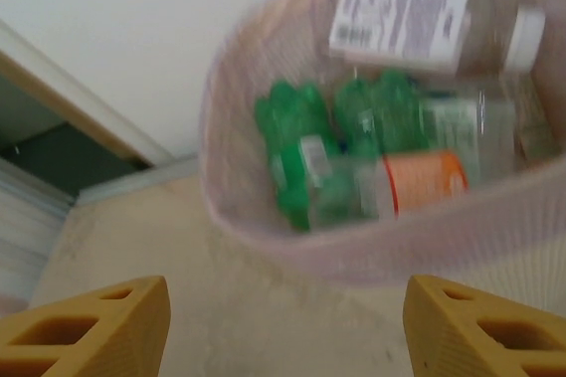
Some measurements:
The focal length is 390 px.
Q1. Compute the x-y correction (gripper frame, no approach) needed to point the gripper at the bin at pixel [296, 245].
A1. To line the gripper up with the bin at pixel [296, 245] in its own frame, it should move 5 mm right and 56 mm down.

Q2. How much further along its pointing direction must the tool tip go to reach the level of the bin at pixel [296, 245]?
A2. The forward offset of the bin at pixel [296, 245] from the gripper's fingertips along the gripper's pointing direction is 84 mm.

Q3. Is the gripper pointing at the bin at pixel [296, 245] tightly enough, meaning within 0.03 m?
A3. No.

